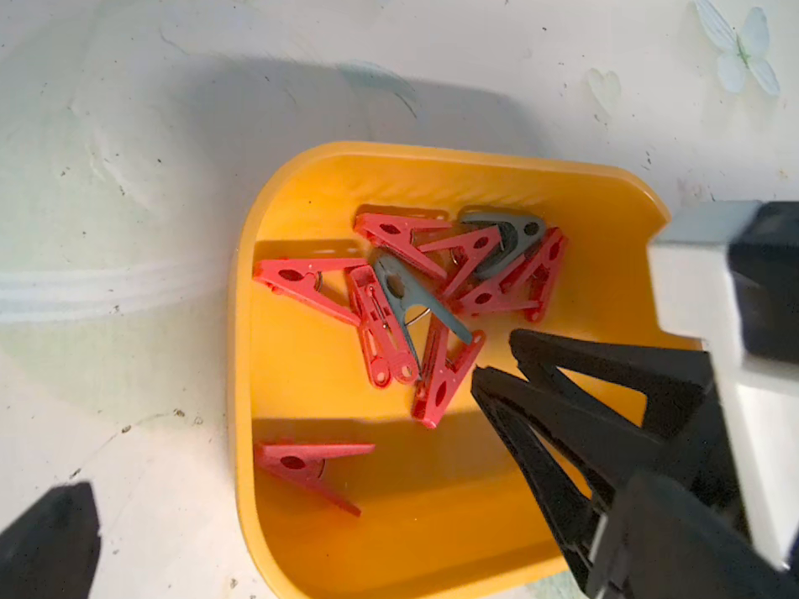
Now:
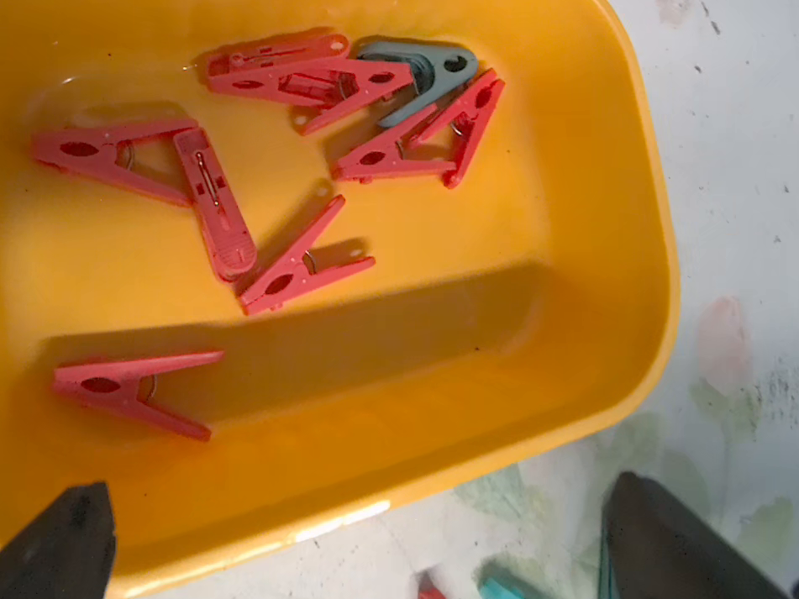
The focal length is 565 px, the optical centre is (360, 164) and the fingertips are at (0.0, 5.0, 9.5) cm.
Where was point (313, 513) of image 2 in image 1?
[435, 592]
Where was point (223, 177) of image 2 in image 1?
[387, 306]
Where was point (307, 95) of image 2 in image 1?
[430, 242]
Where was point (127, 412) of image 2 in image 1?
[309, 486]
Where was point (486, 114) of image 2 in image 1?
[557, 265]
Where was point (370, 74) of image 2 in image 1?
[475, 235]
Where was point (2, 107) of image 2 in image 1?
[254, 242]
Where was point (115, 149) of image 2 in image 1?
[314, 278]
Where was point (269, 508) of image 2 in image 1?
[404, 582]
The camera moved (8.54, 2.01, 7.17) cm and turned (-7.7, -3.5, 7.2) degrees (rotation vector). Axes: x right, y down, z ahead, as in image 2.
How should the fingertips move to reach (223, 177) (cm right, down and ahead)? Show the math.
In image 1: (387, 306)
Lens distortion: small
Corrected for the turn = (387, 306) rotated by (7.7, 3.5, -7.2) degrees = (433, 222)
Disparity in x = 433 - 223 = 210 px
Pixels from centre = 433 - 360 = 73 px
Depth = (focal length · move right - pixels from centre · move ahead) / disparity = (565 · 8.54 - 73 · 7.17) / 210 = (4825.1 - 523.41) / 210 = 4301.69 / 210 = 20.5 cm
Right of the camera = (x - centre x) · depth / focal length = (223 - 360) · 20.5 / 565 = -5.0 cm
Down from the camera = (y - centre y) · depth / focal length = (177 - 164) · 20.5 / 565 = 0.5 cm
Offset = (right, down, depth) - fingertips = (-5.0, 0.5, 20.5) - (0.0, 5.0, 9.5) = (-5.0, -4.5, 11.0) cm
Between the fingers? no
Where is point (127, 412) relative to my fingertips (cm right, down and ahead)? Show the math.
In image 1: (309, 486)
Lens distortion: small
Corrected for the turn = (309, 486) rotated by (7.7, 3.5, -7.2) degrees = (379, 393)
Disparity in x = 379 - 127 = 252 px
Pixels from centre = 379 - 360 = 19 px
Depth = (focal length · move right - pixels from centre · move ahead) / disparity = (565 · 8.54 - 19 · 7.17) / 252 = (4825.1 - 136.23) / 252 = 4688.87 / 252 = 18.6 cm
Right of the camera ≈ -7.6 cm
Down from the camera ≈ 7.6 cm
Offset = (right, down, depth) - fingertips = (-7.6, 7.6, 18.6) - (0.0, 5.0, 9.5) = (-7.6, 2.6, 9.1) cm
Between the fingers? no
